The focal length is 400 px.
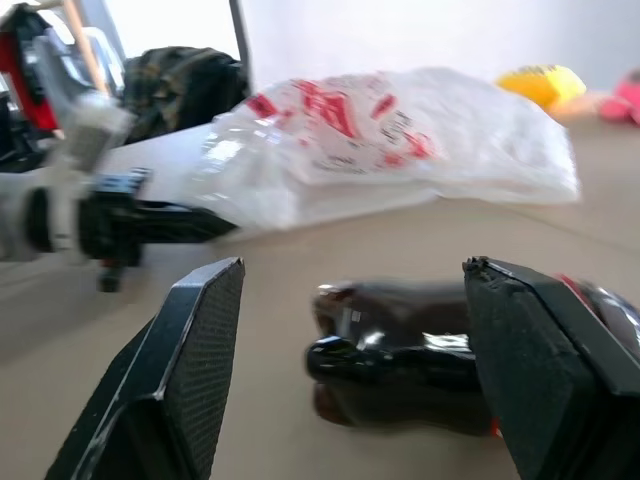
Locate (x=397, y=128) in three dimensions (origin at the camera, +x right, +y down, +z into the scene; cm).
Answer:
(7.3, -9.8, 34.6)

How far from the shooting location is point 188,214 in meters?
0.29

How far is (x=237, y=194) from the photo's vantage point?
0.32 meters

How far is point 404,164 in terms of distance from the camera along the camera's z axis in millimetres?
343

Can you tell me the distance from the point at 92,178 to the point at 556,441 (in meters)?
0.30

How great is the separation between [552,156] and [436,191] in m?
0.10

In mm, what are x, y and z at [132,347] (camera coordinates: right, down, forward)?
(-30, 18, 64)

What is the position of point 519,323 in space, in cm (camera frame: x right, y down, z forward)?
(3.7, 1.5, 7.1)

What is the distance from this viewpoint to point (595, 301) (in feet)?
0.47

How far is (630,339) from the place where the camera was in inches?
5.12

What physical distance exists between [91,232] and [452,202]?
0.29 m

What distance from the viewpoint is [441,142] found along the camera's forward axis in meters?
0.35

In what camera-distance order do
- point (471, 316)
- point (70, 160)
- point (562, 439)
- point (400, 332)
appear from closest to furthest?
point (562, 439) → point (471, 316) → point (400, 332) → point (70, 160)

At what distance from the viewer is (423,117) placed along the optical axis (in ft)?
1.15

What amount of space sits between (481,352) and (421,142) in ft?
0.92

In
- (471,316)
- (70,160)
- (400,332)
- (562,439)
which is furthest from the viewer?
(70,160)

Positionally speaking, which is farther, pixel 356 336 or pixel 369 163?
pixel 369 163

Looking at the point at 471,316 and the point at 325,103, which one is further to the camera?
the point at 325,103

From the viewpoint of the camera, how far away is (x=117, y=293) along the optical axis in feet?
0.95

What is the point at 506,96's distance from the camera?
361mm

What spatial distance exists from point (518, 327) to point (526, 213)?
0.27m

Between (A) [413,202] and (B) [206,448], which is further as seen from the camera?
(A) [413,202]

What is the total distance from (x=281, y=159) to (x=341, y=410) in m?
0.23
